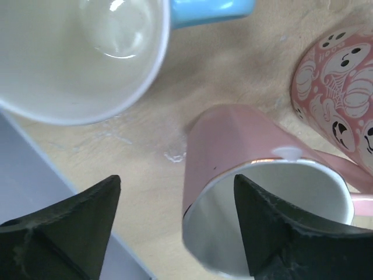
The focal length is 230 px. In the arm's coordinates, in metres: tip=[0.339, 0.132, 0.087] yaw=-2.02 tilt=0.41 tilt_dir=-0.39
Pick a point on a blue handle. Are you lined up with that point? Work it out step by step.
Blue handle: pixel (208, 9)
Going straight down, the gripper lands at: (181, 138)
Gap right in the picture ≈ 0.014 m
Gap up in the picture ≈ 0.095 m
Picture right, in the arm's axes = (cos(yaw), sin(yaw)) = (cos(-2.02), sin(-2.02)) = (-0.434, -0.901)
Picture up, in the arm's axes = (-sin(yaw), cos(yaw)) = (0.901, -0.434)
Move = gap right * picture right + gap up * picture up = 0.014 * (-0.434, -0.901) + 0.095 * (0.901, -0.434) = (0.080, -0.054) m
Goal = tip + move = (0.339, 0.132) + (0.080, -0.054) = (0.419, 0.078) m
Length of the move = sqrt(0.080^2 + (-0.054)^2) = 0.097 m
Lined up (within 0.02 m)? 0.097 >= 0.02, so no
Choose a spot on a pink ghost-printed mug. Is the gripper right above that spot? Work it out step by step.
Pink ghost-printed mug: pixel (344, 99)
Going straight down, the gripper lands at: (181, 138)
Gap right in the picture ≈ 0.095 m
Gap up in the picture ≈ 0.055 m
Picture right, in the arm's axes = (cos(yaw), sin(yaw)) = (cos(-2.02), sin(-2.02)) = (-0.434, -0.901)
Picture up, in the arm's axes = (-sin(yaw), cos(yaw)) = (0.901, -0.434)
Move = gap right * picture right + gap up * picture up = 0.095 * (-0.434, -0.901) + 0.055 * (0.901, -0.434) = (0.008, -0.109) m
Goal = tip + move = (0.339, 0.132) + (0.008, -0.109) = (0.347, 0.023) m
Length of the move = sqrt(0.008^2 + (-0.109)^2) = 0.109 m
Lined up (within 0.02 m)? 0.109 >= 0.02, so no
